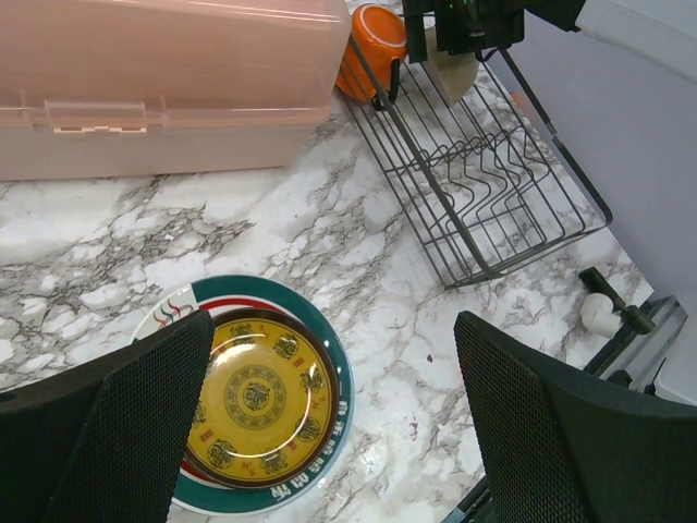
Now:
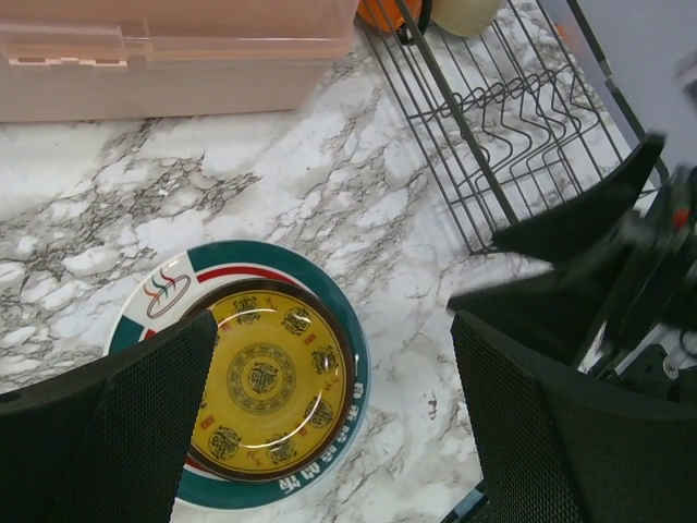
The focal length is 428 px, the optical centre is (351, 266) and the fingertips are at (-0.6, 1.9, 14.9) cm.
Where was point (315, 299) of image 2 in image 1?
[302, 326]
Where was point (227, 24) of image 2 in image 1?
[228, 98]
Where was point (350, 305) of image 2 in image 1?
[335, 334]
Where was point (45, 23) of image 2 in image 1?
[85, 101]
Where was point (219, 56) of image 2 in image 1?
[221, 123]
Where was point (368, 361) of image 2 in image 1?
[352, 384]
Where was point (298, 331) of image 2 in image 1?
[288, 355]
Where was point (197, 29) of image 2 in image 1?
[204, 103]
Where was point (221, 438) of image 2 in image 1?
[219, 450]
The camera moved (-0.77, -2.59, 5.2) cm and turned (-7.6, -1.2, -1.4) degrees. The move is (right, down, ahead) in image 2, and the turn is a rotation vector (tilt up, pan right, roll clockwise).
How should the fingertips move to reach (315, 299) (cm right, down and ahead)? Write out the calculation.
In image 1: (302, 326)
Lens distortion: small
Without the rotation = (302, 326) rotated by (7.6, 1.2, 1.4) degrees = (311, 268)
Shift in y = 268 - 299 = -31 px
Pixels from centre = 268 - 266 = 2 px
Depth = (focal length * move down - pixels from centre * move ahead) / shift = (428 * (-2.59) - 2 * 5.2) / (-31) = (-1108.52 - 10.4) / (-31) = -1118.92 / (-31) = 36.1 cm
Right of the camera = (x - centre x) * depth / focal length = (315 - 351) * 36.1 / 428 = -3.0 cm
Down from the camera = (y - centre y) * depth / focal length = (299 - 266) * 36.1 / 428 = 2.8 cm
From the fingertips = (right, down, depth) - fingertips = (-3.0, 2.8, 36.1) - (-0.6, 1.9, 14.9) = (-2.4, 0.9, 21.2) cm
Between the fingers? no
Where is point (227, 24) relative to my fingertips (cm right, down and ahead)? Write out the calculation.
In image 1: (228, 98)
Lens distortion: small
Without the rotation = (228, 98) rotated by (7.6, 1.2, 1.4) degrees = (235, 27)
Shift in x = 235 - 227 = 8 px, too small to triangulate
Estimated depth: about 30.2 cm
Right of the camera: about -8.9 cm
Down from the camera: about -17.3 cm
From the fingertips = (right, down, depth) - fingertips = (-8.9, -17.3, 30.2) - (-0.6, 1.9, 14.9) = (-8.3, -19.2, 15.3) cm
Between the fingers? no
